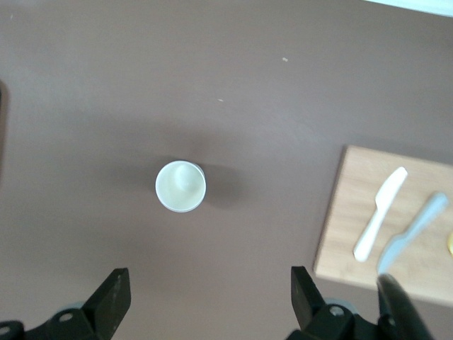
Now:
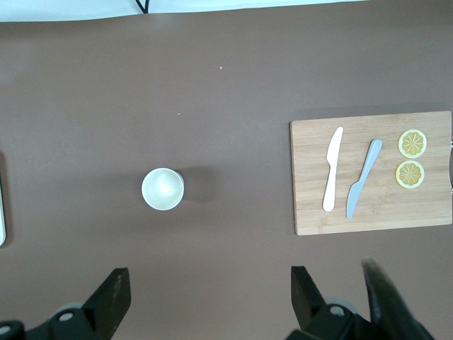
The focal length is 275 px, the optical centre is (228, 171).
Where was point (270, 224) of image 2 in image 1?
[288, 253]
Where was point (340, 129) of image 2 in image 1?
[403, 170]
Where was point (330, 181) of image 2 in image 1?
[371, 226]
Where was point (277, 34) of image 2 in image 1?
[363, 37]
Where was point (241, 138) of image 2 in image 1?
[284, 148]
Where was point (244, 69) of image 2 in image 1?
[311, 69]
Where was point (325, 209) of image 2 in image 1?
[355, 254]
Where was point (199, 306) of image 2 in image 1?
[183, 317]
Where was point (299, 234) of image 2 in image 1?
[316, 272]
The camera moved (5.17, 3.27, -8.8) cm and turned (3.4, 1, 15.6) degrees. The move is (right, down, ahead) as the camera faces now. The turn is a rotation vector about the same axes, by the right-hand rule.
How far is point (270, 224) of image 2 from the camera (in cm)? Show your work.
In image 1: (288, 253)
Lens distortion: small
Corrected for the turn = (288, 253) rotated by (-3.4, -1, -15.6) degrees = (306, 252)
Disparity in x = 306 − 270 = 36 px
Pixels from centre = 306 − 228 = 78 px
Depth = (focal length × move right − pixels from centre × move ahead) ÷ disparity = (275 × 5.17 − 78 × (-8.8)) ÷ 36 = (1421.75 − (-686.4)) ÷ 36 = 2108.15 ÷ 36 = 58.6 cm
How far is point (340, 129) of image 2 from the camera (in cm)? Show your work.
In image 1: (403, 170)
Lens distortion: small
Corrected for the turn = (403, 170) rotated by (-3.4, -1, -15.6) degrees = (391, 140)
Disparity in x = 391 − 340 = 51 px
Pixels from centre = 391 − 228 = 163 px
Depth = (focal length × move right − pixels from centre × move ahead) ÷ disparity = (275 × 5.17 − 163 × (-8.8)) ÷ 51 = (1421.75 − (-1434.4)) ÷ 51 = 2856.15 ÷ 51 = 56.0 cm
